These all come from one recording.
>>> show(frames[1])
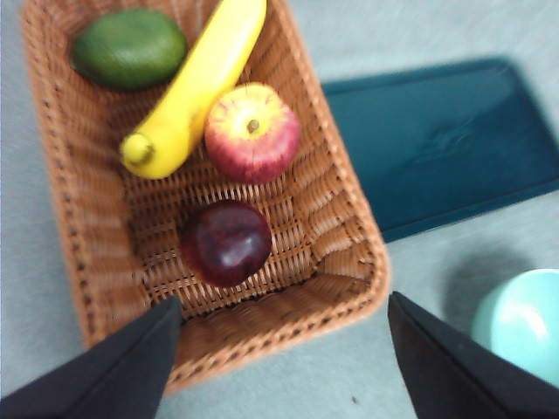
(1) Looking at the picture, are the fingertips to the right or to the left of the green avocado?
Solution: right
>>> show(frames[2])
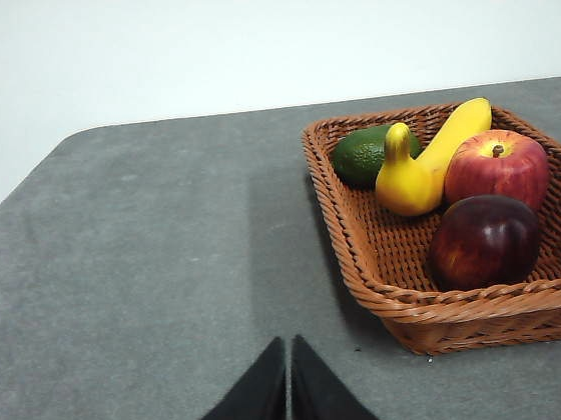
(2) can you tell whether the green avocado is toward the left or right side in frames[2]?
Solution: right
